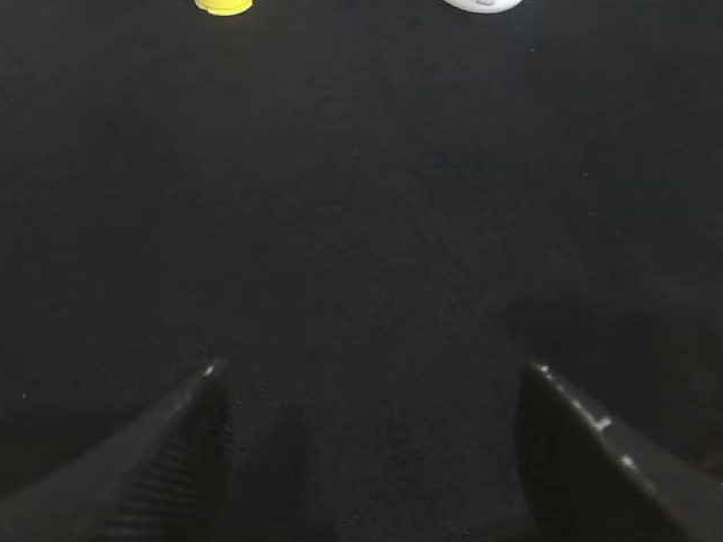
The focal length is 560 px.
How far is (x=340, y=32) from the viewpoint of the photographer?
387mm

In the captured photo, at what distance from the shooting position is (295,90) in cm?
35.7

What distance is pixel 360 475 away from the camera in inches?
9.44

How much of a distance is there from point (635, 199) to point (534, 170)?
2.26 inches

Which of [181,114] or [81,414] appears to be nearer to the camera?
[81,414]

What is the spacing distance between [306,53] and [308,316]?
0.197 metres

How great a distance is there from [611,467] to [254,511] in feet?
0.610

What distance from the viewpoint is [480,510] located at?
0.234 m

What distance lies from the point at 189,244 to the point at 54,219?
0.249ft

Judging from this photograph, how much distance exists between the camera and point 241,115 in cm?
34.6

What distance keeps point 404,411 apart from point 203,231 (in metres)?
0.142

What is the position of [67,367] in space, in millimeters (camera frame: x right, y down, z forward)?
(-135, 44, 262)

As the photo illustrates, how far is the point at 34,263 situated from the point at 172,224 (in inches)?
2.75

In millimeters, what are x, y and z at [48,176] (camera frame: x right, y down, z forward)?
(-177, -54, 318)

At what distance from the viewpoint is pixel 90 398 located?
255 mm

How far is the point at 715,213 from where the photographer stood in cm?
31.4

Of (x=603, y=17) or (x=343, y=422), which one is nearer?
(x=343, y=422)

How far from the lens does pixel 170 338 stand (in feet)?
0.887

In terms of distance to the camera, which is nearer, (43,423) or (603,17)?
(43,423)

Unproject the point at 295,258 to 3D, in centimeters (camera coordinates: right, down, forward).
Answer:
(-3.4, -0.7, 29.4)

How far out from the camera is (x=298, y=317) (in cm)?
27.7
